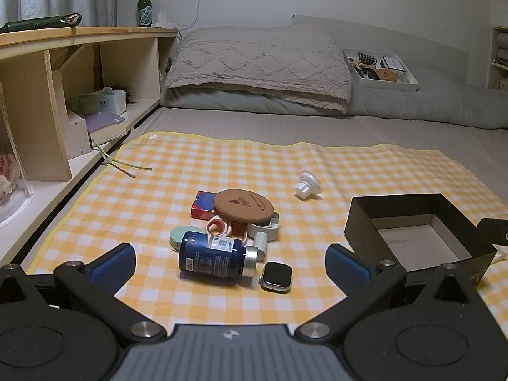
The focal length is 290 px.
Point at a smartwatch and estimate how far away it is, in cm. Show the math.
Position in the image: (276, 276)
Edge pixels: (261, 274), (292, 280)
Size in pixels = sqrt((292 - 261)^2 + (280 - 274)^2) = 32 px
Real size ≈ 4.0 cm
Depth = focal length * real size / size in pixels = 290 * 4.0 / 32 = 36.2 cm
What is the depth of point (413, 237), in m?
0.417
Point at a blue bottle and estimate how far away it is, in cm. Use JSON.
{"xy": [213, 255], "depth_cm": 32.6}
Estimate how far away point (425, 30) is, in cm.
118.8
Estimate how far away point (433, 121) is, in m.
1.086
